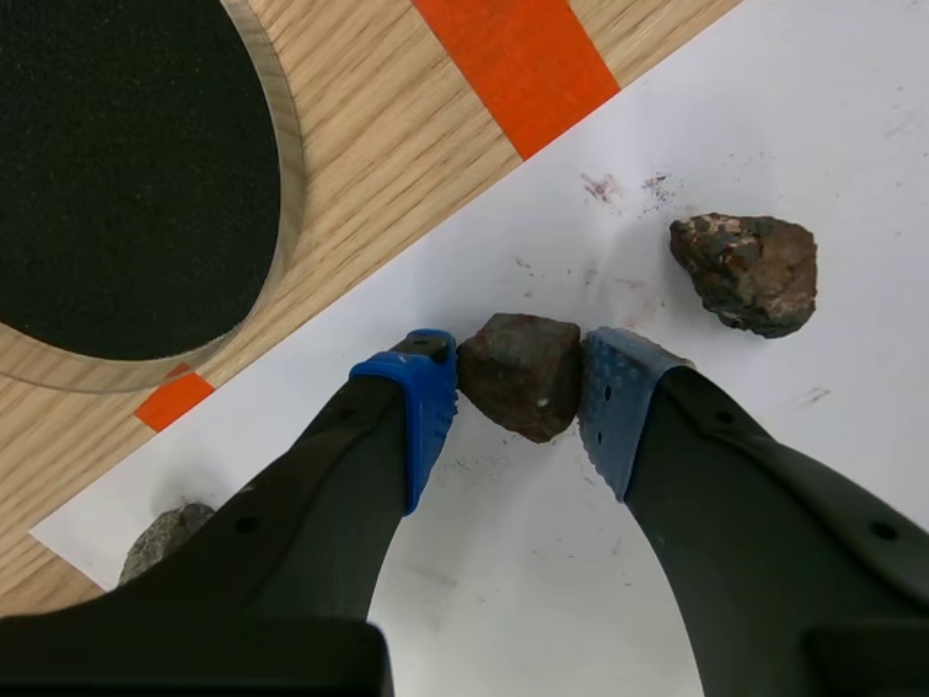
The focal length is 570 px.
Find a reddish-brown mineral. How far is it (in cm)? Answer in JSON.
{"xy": [743, 270], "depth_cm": 8.8}
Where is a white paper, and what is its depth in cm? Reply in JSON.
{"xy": [813, 118], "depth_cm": 9.6}
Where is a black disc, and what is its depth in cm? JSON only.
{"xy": [132, 161], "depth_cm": 10.3}
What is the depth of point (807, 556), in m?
0.070
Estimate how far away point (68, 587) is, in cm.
15.4
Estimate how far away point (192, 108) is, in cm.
9.8
